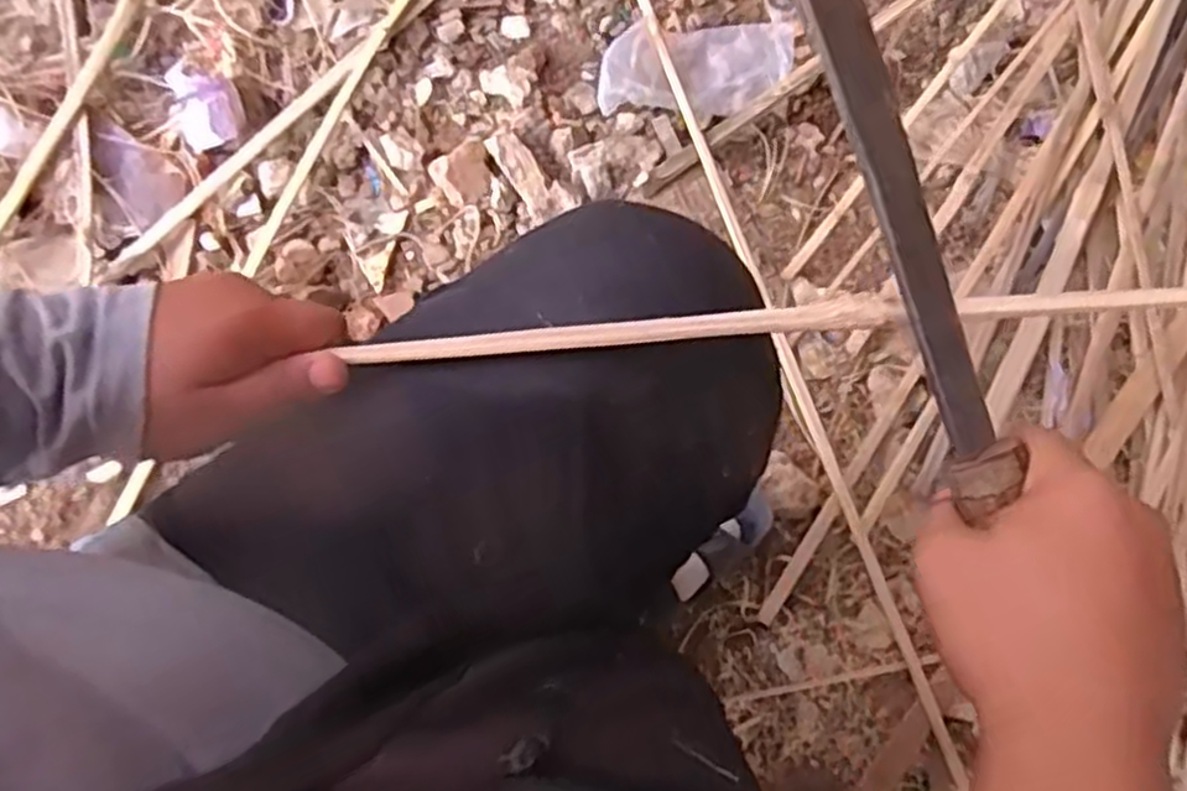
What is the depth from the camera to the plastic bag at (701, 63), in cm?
93.5
